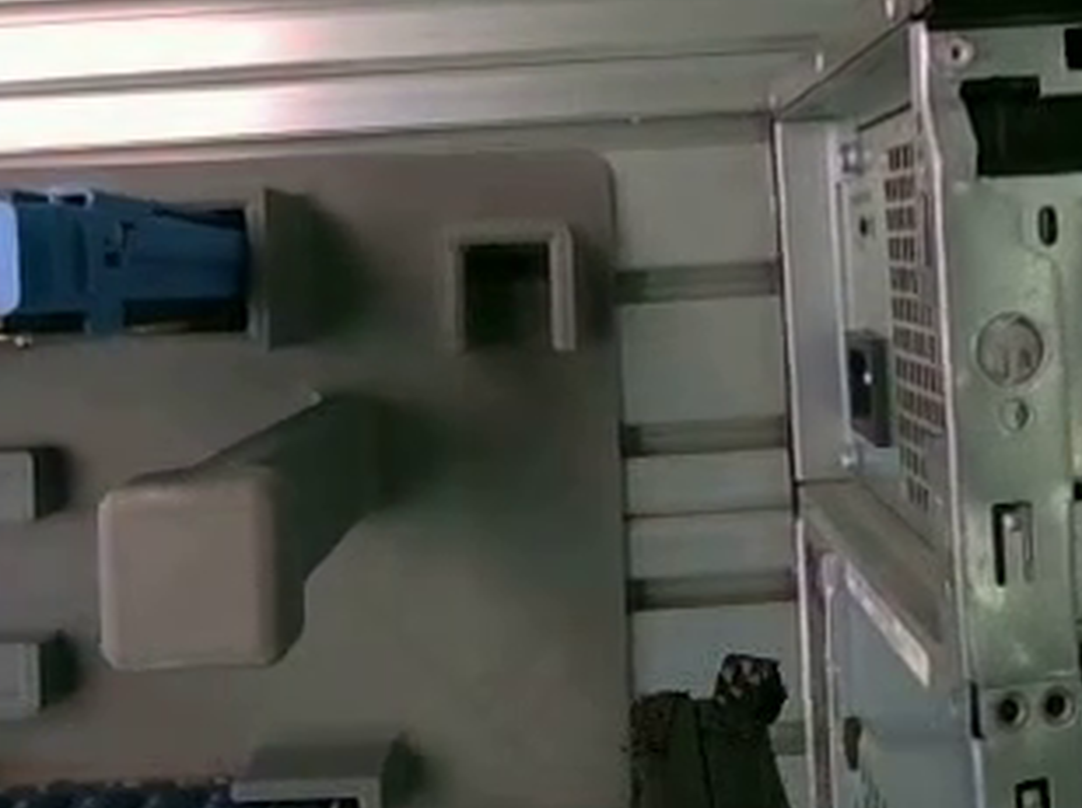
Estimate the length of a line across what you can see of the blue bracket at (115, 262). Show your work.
Actual size ≈ 2.3 cm
Edges: (115, 197), (115, 330)
Size in pixels = 330 − 197 = 133 px
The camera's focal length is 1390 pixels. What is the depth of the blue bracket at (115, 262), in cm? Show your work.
Distance from the camera = focal length × actual size ÷ size in pixels = 1390 × 2.3 ÷ 133 = 24.0 cm
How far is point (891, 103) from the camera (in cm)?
28.2
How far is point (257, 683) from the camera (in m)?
0.35
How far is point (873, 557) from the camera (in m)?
0.27
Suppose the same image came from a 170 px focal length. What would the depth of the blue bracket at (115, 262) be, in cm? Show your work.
Distance from the camera = focal length × actual size ÷ size in pixels = 170 × 2.3 ÷ 133 = 2.9 cm
